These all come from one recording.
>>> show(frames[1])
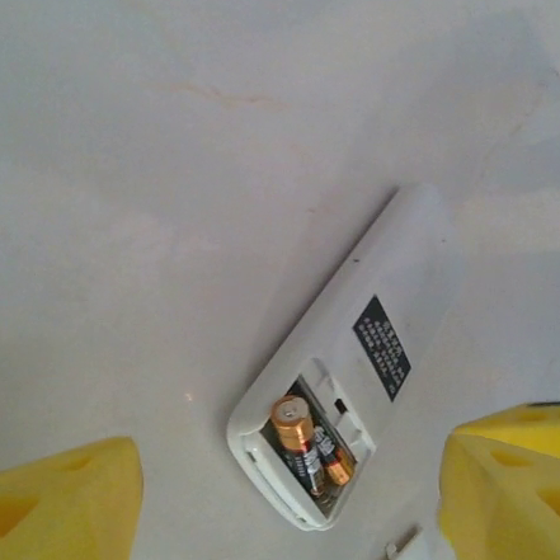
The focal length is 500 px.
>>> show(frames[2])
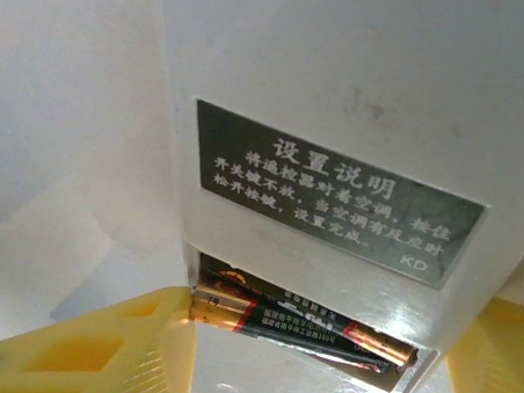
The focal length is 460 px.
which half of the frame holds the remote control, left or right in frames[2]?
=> right
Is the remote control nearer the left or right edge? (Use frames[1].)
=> right
